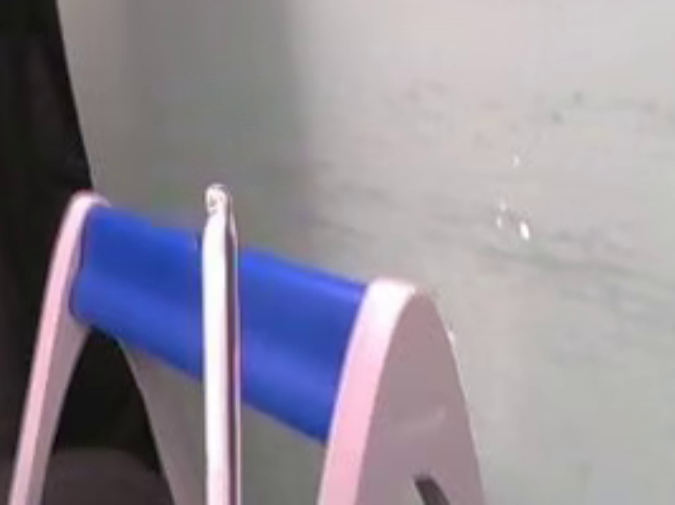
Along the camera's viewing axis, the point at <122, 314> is 56.3 centimetres out.
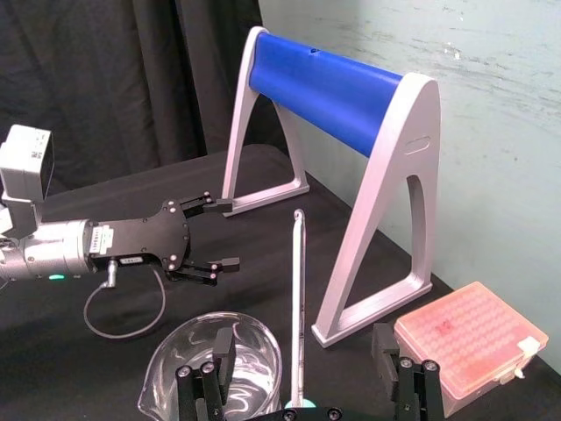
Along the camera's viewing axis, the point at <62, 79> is 103.1 centimetres out.
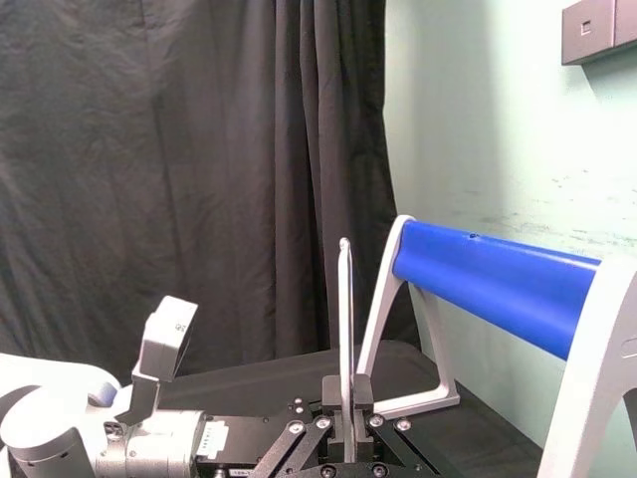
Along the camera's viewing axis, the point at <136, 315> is 124.8 centimetres out.
